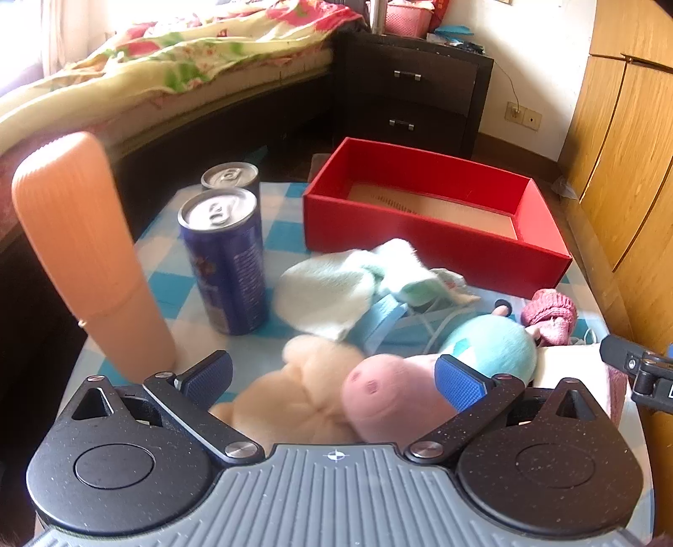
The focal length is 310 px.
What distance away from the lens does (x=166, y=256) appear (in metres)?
0.317

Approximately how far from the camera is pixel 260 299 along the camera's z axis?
0.242m

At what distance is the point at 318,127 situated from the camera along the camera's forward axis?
1.149 metres

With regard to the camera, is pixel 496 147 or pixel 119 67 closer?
pixel 119 67

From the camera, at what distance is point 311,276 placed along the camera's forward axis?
0.786 ft

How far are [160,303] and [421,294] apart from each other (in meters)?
0.237

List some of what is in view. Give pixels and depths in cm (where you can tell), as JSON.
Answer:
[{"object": "pig toy", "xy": [421, 379]}, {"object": "red box", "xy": [433, 236], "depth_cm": 28.4}, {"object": "pale mitten", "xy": [324, 295], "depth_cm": 22.4}, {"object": "blue can", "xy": [227, 261], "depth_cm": 19.5}, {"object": "cream plush", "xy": [295, 400]}, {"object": "checked cloth", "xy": [168, 282], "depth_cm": 29.0}]

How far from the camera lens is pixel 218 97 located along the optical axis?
21.29 inches

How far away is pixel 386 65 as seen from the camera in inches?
34.06

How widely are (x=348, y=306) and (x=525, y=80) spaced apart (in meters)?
1.417

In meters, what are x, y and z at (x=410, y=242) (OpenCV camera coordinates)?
(0.071, -0.040, 0.295)

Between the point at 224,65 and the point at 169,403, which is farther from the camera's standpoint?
the point at 224,65

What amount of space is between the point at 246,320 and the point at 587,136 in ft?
4.291

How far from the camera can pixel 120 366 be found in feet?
0.604

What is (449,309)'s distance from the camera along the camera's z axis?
219mm

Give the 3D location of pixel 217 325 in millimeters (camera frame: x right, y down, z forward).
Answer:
(-98, 34, 246)

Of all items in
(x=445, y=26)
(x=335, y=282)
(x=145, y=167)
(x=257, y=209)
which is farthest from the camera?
(x=445, y=26)

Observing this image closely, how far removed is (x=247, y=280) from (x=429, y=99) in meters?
0.990
